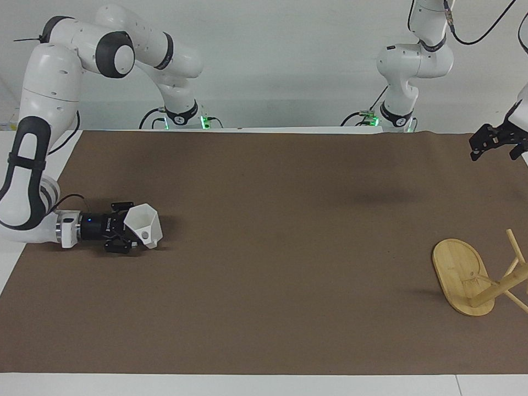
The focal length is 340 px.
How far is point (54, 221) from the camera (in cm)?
85.0
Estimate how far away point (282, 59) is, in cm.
168.4
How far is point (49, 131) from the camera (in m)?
0.741
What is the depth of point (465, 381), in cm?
77.8
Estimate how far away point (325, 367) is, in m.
0.790
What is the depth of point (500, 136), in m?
0.684
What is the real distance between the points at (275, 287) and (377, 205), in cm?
41.4
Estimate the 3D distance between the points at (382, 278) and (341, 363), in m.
0.250
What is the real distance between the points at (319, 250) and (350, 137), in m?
0.483
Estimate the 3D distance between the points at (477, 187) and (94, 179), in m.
1.256
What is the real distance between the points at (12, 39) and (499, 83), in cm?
242.1
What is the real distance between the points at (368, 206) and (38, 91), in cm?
89.8
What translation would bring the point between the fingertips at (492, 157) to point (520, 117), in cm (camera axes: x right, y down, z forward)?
-6.9, -4.5, -19.0
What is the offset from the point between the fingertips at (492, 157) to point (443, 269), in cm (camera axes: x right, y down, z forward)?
-3.8, 28.9, 15.6
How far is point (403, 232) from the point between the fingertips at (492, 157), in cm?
33.1
